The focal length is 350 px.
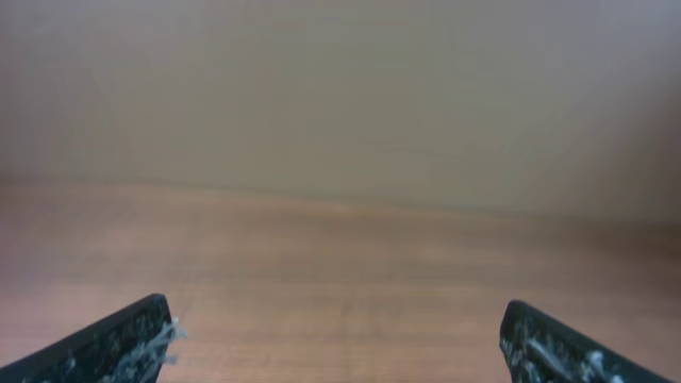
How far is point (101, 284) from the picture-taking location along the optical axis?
35.1 centimetres

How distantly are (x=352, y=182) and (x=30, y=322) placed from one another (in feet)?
1.569

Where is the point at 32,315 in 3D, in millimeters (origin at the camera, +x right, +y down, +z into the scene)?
(-277, 110, 307)

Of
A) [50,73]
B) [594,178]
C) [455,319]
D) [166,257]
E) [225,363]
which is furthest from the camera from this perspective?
[594,178]

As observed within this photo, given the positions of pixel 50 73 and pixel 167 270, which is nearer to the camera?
pixel 167 270

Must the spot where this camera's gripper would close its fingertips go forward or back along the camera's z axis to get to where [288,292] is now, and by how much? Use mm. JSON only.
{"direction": "forward", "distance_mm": 286}

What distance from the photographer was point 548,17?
56.2 cm

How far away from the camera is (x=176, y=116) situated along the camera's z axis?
1.863ft

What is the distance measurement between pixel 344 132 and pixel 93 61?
40.5cm

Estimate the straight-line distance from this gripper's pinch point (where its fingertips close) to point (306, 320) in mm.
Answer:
271

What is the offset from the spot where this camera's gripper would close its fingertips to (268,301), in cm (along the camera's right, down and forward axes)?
(-7.6, 8.2, 26.9)

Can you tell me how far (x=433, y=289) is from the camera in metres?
0.419

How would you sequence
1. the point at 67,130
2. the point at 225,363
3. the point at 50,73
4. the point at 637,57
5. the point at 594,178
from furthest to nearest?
the point at 594,178, the point at 637,57, the point at 67,130, the point at 50,73, the point at 225,363

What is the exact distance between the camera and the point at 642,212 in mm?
746

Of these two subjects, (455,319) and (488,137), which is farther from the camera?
(488,137)

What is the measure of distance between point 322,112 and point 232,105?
150 mm

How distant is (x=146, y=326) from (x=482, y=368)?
0.329 m

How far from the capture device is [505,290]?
437 mm

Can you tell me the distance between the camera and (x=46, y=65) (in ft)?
1.689

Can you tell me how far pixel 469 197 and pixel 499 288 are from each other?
11.03 inches

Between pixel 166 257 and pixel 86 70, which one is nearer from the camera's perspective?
pixel 166 257

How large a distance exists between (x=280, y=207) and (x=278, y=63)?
0.231m

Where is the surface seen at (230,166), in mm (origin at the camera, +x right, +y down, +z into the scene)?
(-197, -46, 614)

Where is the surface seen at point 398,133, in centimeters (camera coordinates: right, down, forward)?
(10.3, -10.6, 62.1)

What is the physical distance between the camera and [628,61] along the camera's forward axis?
0.606m

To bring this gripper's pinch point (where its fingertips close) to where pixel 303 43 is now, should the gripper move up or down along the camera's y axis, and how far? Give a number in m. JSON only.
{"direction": "up", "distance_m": 0.268}

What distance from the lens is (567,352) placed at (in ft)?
0.226
